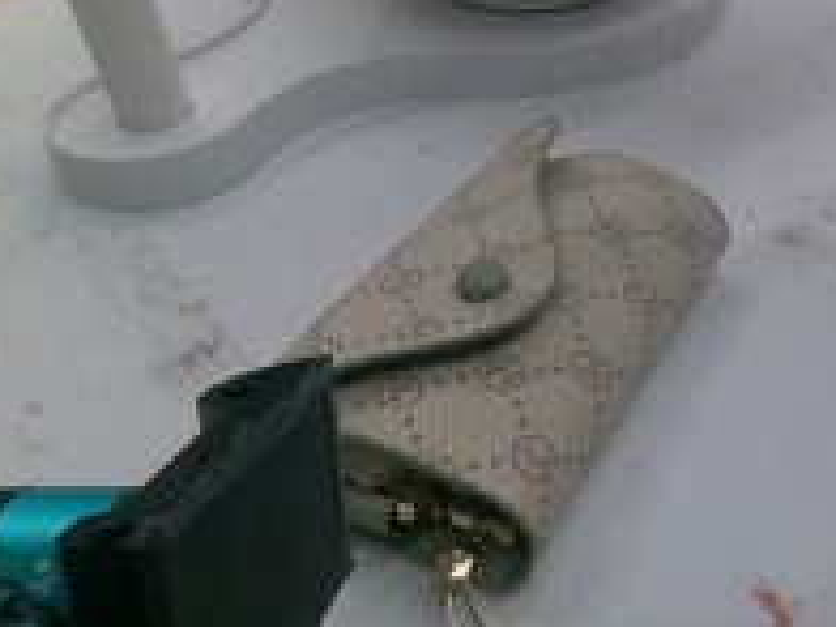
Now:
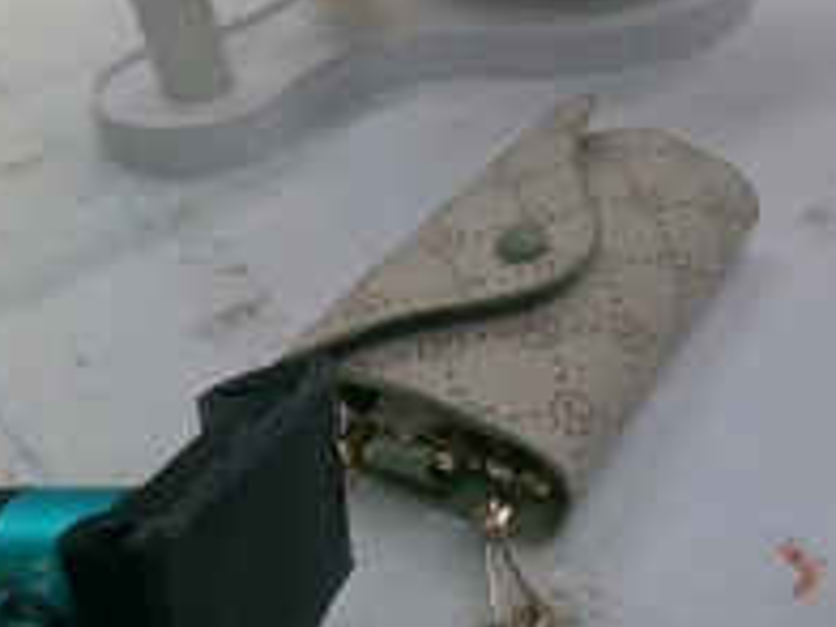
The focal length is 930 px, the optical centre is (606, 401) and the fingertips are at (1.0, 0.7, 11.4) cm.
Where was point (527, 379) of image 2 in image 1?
[487, 424]
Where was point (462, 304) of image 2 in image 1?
[419, 348]
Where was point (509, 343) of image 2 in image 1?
[469, 386]
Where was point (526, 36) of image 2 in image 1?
[491, 56]
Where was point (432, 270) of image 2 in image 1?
[390, 311]
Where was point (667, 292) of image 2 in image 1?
[634, 326]
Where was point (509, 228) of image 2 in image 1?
[468, 265]
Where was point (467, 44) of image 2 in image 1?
[431, 66]
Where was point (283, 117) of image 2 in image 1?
[243, 146]
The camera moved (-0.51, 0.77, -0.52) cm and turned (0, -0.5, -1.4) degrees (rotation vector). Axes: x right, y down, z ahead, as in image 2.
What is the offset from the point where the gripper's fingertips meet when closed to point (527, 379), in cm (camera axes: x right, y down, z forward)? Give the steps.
Match in image 1: (487, 424)
Lens distortion: small
Without the rotation = (487, 424) rotated by (0, 0.5, 1.4) degrees = (495, 421)
Parallax in y = 421 − 379 = 42 px
Pixels from centre = 421 − 401 = 20 px
Depth = (focal length × move down − pixels from centre × move ahead) / parallax = (930 × 0.77 − 20 × (-0.52)) / 42 = (716.1 − (-10.4)) / 42 = 726.5 / 42 = 17.3 cm
Right of the camera = (x − centre x) × depth / focal length = (527 − 606) × 17.3 / 930 = -1.5 cm
Down from the camera = (y − centre y) × depth / focal length = (379 − 401) × 17.3 / 930 = -0.4 cm
From the fingertips = (right, down, depth) − fingertips = (-1.5, -0.4, 17.3) − (1.0, 0.7, 11.4) = (-2.5, -1.1, 5.9) cm
Between the fingers? no
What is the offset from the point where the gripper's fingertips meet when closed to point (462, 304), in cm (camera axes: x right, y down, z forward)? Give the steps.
Match in image 1: (419, 348)
Lens distortion: small
Without the rotation = (419, 348) rotated by (0, 0.5, 1.4) degrees = (429, 344)
Parallax in y = 344 − 304 = 40 px
Pixels from centre = 344 − 401 = -57 px
Depth = (focal length × move down − pixels from centre × move ahead) / parallax = (930 × 0.77 − (-57) × (-0.52)) / 40 = (716.1 − 29.64) / 40 = 686.46 / 40 = 17.2 cm
Right of the camera = (x − centre x) × depth / focal length = (462 − 606) × 17.2 / 930 = -2.7 cm
Down from the camera = (y − centre y) × depth / focal length = (304 − 401) × 17.2 / 930 = -1.8 cm
From the fingertips = (right, down, depth) − fingertips = (-2.7, -1.8, 17.2) − (1.0, 0.7, 11.4) = (-3.7, -2.5, 5.8) cm
Between the fingers? no
